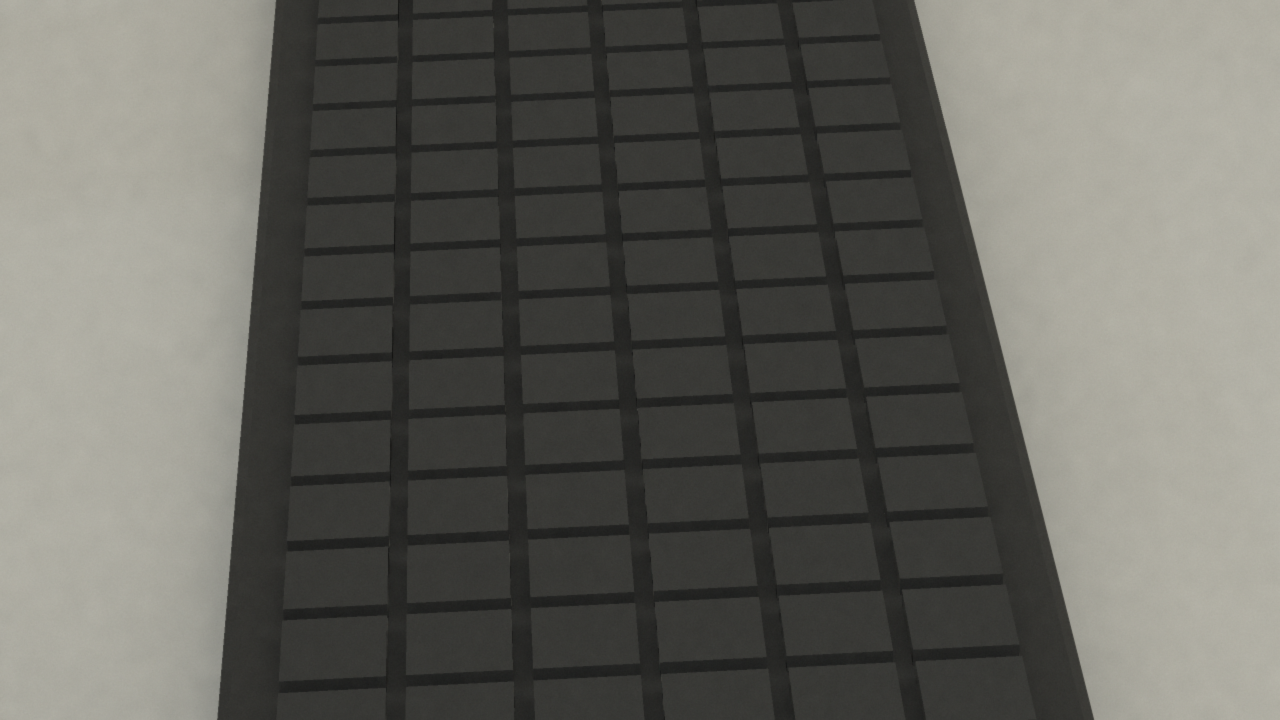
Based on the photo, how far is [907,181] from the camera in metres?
0.702

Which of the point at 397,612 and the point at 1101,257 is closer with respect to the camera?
the point at 397,612

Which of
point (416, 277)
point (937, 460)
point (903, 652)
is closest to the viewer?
point (903, 652)

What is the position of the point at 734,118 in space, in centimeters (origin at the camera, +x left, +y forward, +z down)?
(-1.8, 72.5, -4.6)

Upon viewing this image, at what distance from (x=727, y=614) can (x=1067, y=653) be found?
0.052 meters

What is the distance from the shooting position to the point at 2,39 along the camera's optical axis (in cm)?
80.3

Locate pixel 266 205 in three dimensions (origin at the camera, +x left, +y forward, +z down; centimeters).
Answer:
(6.9, 70.8, -2.9)

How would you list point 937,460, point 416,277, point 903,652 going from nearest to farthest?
1. point 903,652
2. point 937,460
3. point 416,277

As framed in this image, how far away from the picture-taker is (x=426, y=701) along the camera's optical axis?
0.567 meters

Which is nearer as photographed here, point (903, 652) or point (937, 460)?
point (903, 652)

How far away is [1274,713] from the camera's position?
0.587 meters

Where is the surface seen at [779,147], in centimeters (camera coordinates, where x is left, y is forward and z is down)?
(-2.6, 71.5, -4.0)

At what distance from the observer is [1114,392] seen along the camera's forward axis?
669 millimetres

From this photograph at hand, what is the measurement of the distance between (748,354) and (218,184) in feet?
0.464

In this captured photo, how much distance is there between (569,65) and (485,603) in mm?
183

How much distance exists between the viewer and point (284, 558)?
1.989 feet

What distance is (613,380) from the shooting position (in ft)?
2.114

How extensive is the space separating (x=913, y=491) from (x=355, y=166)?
0.151 meters

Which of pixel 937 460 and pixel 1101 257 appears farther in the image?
pixel 1101 257

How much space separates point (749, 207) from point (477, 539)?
0.375ft

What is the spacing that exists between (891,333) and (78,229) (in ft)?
0.552

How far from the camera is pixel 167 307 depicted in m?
0.704

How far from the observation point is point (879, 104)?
72.9cm
